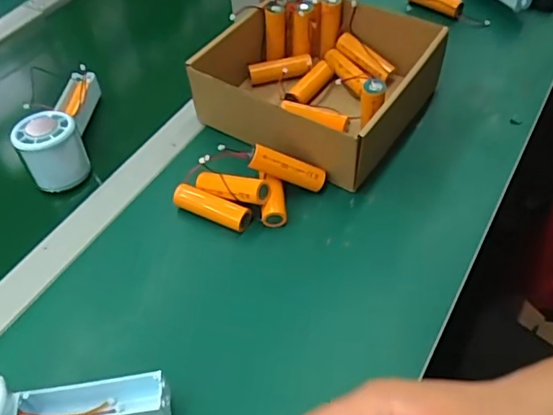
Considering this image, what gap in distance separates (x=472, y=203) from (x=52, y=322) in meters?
0.38

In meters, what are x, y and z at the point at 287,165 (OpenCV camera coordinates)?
(0.010, -0.037, 0.471)

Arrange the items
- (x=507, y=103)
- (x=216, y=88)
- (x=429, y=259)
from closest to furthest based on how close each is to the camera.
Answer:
(x=429, y=259) → (x=216, y=88) → (x=507, y=103)

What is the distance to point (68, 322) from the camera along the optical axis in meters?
0.45

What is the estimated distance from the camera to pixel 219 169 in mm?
494

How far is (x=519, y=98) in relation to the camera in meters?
0.57

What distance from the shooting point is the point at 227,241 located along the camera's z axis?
0.47 meters

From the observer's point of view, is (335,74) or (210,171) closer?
(210,171)

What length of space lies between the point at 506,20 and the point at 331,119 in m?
0.29

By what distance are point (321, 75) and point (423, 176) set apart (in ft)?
0.58

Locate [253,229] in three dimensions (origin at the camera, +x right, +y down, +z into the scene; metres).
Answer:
(-0.021, 0.019, 0.472)

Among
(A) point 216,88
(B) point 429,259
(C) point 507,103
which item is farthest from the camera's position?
(C) point 507,103

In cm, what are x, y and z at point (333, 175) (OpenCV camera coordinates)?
(5.3, -3.0, 49.6)

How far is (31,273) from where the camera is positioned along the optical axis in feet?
1.51

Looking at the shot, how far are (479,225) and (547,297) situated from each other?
2.471 feet

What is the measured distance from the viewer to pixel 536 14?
664 mm

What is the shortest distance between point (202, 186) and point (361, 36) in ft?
0.85

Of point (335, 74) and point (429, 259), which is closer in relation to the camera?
point (429, 259)

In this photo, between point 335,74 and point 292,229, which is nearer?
point 292,229

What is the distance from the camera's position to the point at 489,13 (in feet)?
2.17

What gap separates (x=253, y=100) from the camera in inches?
19.18

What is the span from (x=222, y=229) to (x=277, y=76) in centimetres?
20.7

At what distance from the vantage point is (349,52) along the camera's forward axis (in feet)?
1.95
